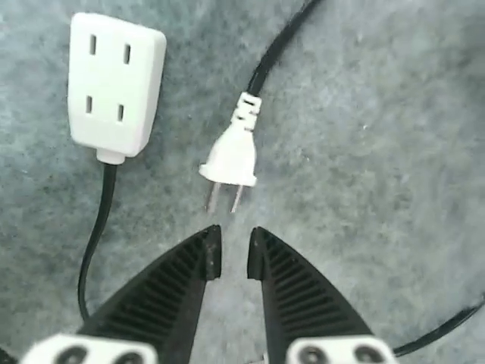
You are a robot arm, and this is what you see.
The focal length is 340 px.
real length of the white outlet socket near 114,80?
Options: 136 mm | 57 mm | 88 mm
57 mm
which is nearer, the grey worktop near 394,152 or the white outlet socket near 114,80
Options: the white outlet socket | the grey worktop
the white outlet socket
